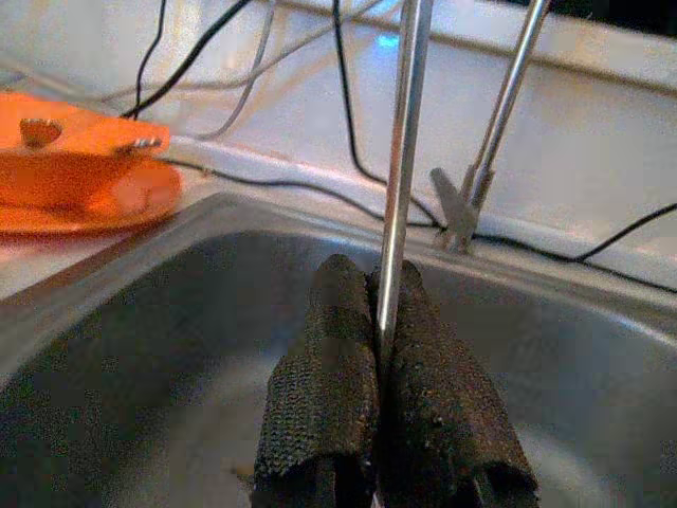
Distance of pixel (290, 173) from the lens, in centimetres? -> About 49.5 centimetres.
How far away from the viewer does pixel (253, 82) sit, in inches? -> About 17.8 inches.
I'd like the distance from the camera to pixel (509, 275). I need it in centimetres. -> About 41.8 centimetres.
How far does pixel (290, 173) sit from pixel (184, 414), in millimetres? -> About 276 millimetres.
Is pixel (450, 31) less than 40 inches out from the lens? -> Yes.
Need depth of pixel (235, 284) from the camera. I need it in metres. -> About 0.385 metres.
